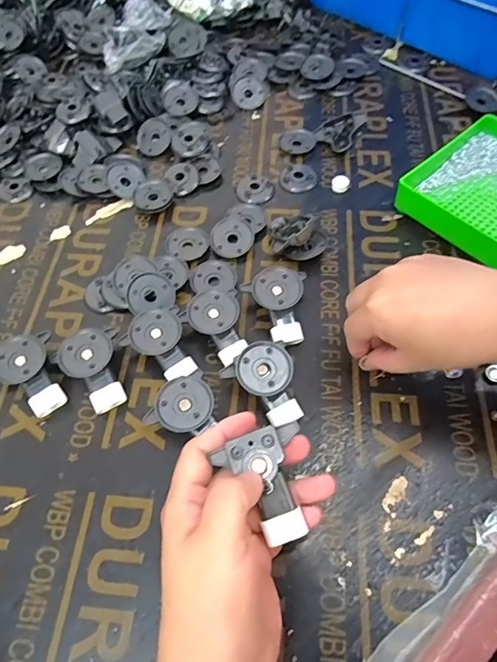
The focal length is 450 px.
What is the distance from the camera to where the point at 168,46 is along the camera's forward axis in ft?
2.026

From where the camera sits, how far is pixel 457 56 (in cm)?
57.8

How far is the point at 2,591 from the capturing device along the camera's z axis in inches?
11.88

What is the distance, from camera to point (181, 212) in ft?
1.560

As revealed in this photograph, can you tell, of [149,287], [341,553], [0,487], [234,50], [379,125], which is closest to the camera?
[341,553]

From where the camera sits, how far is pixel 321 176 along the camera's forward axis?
0.491 meters

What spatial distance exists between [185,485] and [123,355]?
0.540 ft

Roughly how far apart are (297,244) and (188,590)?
0.994 ft

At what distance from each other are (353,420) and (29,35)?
67.2 cm

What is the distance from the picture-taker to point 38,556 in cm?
31.1

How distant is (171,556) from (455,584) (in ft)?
0.636

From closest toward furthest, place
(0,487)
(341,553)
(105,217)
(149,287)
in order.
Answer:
(341,553) → (0,487) → (149,287) → (105,217)

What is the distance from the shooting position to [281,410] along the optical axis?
0.346 meters

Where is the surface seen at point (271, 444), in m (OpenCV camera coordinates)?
(0.014, 0.069, 0.270)

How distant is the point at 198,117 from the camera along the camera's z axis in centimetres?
54.9

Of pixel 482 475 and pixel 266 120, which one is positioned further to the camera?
pixel 266 120

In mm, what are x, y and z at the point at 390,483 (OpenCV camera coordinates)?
(104, 112, 327)

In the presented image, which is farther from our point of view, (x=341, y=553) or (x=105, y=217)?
(x=105, y=217)

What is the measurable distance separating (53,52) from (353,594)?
29.55 inches

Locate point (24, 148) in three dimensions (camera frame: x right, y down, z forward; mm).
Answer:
(-267, -217, 532)

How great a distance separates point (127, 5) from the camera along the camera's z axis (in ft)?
2.068

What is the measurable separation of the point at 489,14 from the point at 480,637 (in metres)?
0.619

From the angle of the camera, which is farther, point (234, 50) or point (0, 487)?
point (234, 50)
